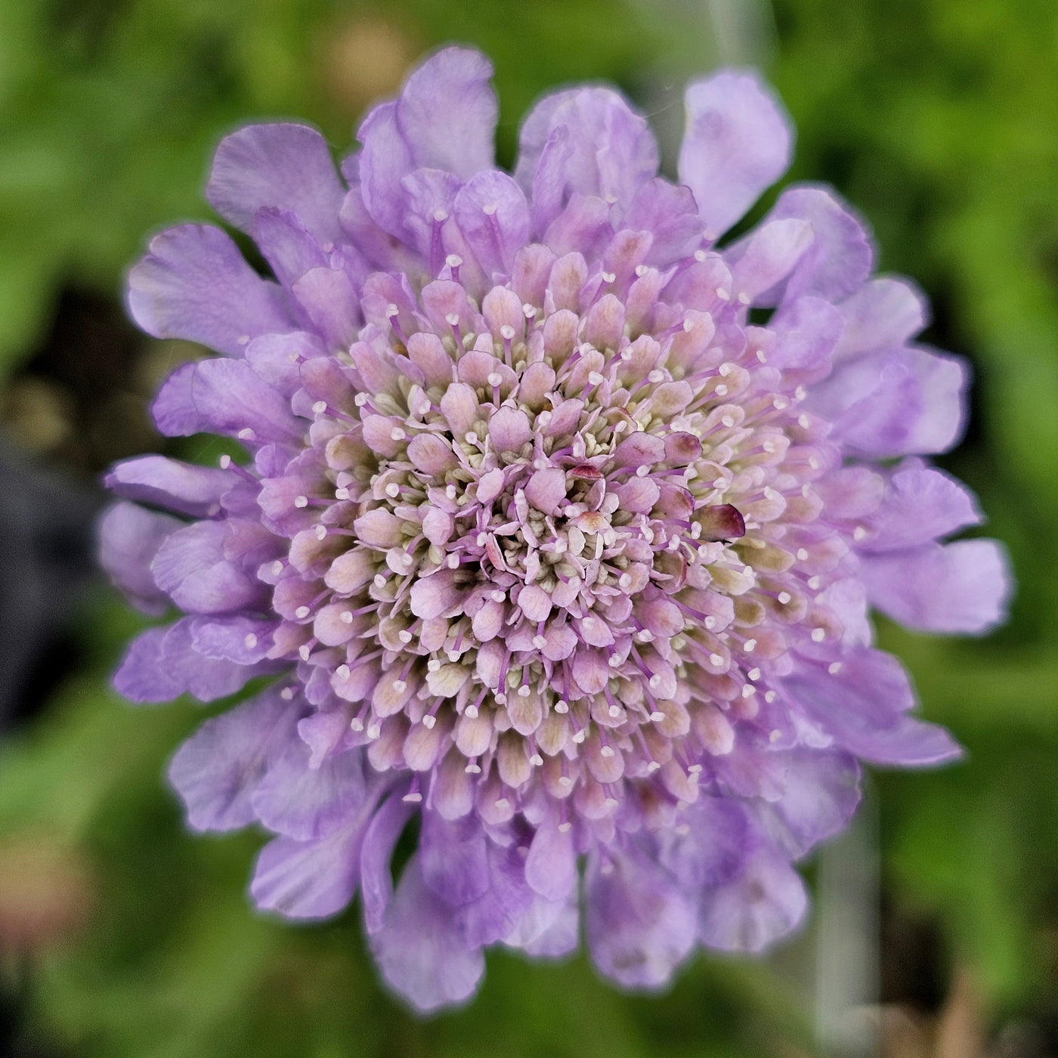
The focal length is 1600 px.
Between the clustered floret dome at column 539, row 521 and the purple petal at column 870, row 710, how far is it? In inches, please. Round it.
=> about 1 in
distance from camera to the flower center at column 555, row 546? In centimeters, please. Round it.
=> about 8 cm
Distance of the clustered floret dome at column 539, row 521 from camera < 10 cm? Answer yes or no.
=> yes
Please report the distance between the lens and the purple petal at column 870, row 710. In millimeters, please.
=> about 90 mm
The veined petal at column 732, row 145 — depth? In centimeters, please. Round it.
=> about 9 cm
